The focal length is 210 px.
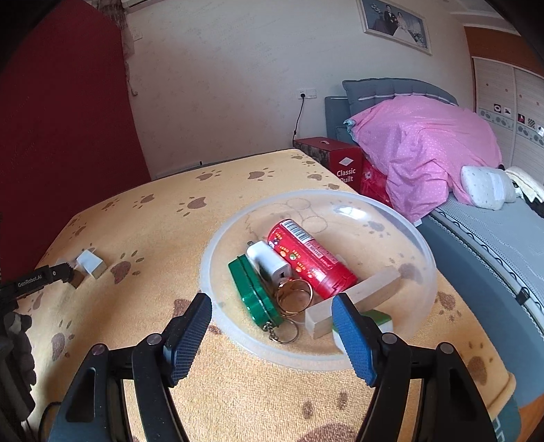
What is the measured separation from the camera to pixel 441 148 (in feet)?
2.59

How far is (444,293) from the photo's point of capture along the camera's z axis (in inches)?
6.14

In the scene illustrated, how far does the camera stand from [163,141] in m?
1.46

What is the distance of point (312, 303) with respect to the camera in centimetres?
17.1

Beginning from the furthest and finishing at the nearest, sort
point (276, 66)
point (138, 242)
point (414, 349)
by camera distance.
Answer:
point (276, 66)
point (138, 242)
point (414, 349)

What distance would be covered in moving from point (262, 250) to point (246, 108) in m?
1.60

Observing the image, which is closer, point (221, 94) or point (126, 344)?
point (126, 344)

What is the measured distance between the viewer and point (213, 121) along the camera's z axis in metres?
1.49

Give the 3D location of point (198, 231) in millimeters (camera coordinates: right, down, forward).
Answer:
(-105, 14, 294)

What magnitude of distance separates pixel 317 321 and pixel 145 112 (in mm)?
1800

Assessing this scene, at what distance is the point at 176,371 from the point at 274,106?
1.77m

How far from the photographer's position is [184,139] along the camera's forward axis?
59.13 inches

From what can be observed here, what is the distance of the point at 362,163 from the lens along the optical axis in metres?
1.36

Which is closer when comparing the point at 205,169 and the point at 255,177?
the point at 255,177

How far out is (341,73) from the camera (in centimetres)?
148.3

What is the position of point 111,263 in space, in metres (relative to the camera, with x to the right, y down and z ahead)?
(-0.246, 0.059, 0.255)

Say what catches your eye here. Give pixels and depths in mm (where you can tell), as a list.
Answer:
- green tin [253,294]: 147 mm
- pink duvet [421,145]: 848 mm
- red can [308,257]: 176 mm
- white charger [268,262]: 185 mm
- key ring [294,297]
- red box [344,165]: 1320 mm

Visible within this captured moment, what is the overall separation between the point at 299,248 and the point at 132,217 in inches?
14.21
